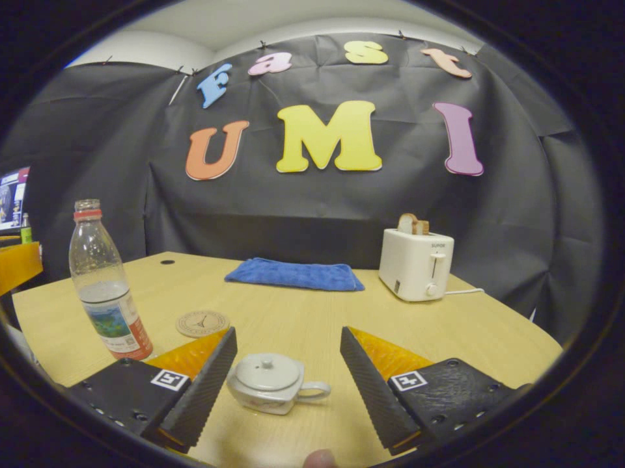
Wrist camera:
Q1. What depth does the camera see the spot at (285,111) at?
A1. 67.0cm.

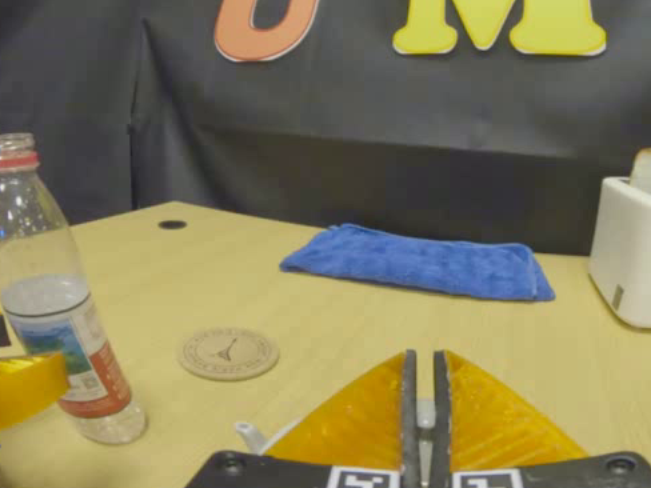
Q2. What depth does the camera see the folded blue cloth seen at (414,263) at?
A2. 57.3cm.

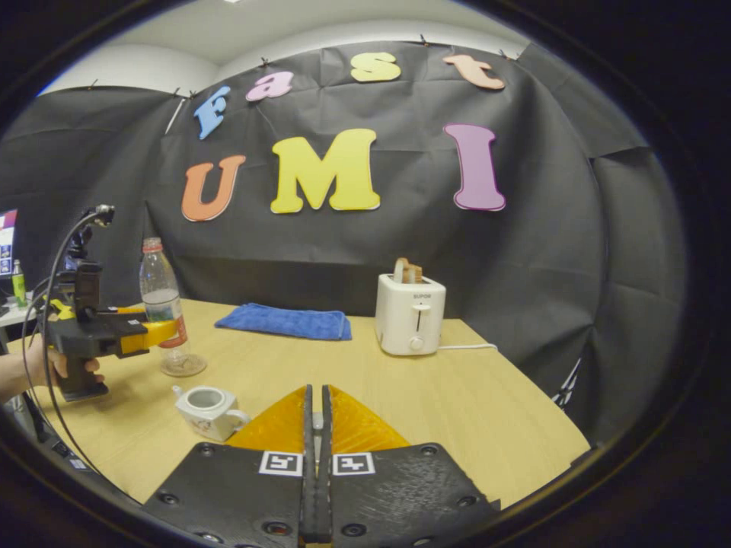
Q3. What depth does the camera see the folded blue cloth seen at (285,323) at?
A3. 59.6cm.

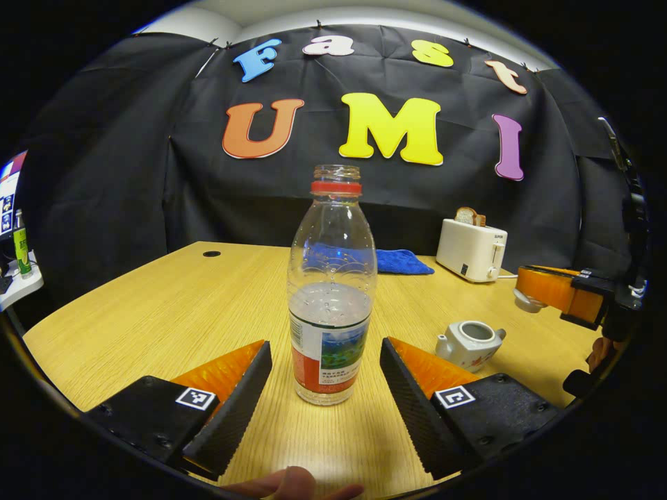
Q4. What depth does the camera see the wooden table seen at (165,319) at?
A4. 24.0cm.

